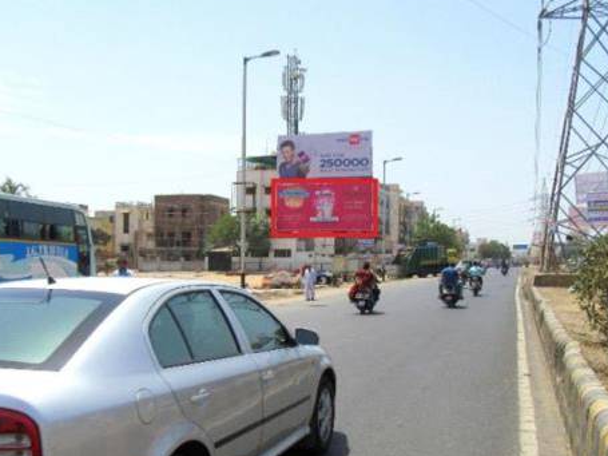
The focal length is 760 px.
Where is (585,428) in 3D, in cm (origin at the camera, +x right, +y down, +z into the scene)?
(194, 138, 530)

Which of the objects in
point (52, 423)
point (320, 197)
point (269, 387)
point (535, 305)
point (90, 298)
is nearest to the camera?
point (52, 423)

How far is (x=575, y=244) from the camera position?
417 inches

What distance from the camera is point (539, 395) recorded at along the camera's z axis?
9229 millimetres

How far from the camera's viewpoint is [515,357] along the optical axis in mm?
12752

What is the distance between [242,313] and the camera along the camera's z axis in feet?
16.0

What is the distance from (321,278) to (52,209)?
31057 millimetres

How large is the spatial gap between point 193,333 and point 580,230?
37.5 meters

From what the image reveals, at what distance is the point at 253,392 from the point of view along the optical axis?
443cm

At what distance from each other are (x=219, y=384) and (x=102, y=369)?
894 mm

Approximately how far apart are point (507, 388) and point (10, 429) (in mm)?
7868

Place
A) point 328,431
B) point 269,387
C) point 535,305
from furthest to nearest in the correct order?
point 535,305 → point 328,431 → point 269,387

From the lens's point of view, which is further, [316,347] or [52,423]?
[316,347]

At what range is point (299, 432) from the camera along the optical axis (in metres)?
5.42

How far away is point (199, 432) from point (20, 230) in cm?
1581

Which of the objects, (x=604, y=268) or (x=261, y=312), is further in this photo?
(x=604, y=268)

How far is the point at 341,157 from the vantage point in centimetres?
5766

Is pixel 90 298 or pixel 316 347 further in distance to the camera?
pixel 316 347

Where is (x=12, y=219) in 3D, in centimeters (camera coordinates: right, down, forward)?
(-698, -20, 1785)

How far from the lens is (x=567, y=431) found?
278 inches

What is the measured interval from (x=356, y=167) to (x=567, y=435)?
1990 inches

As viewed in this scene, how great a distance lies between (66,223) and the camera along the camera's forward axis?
2005 cm

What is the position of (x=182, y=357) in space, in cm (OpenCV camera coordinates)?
(-62, 66, 383)
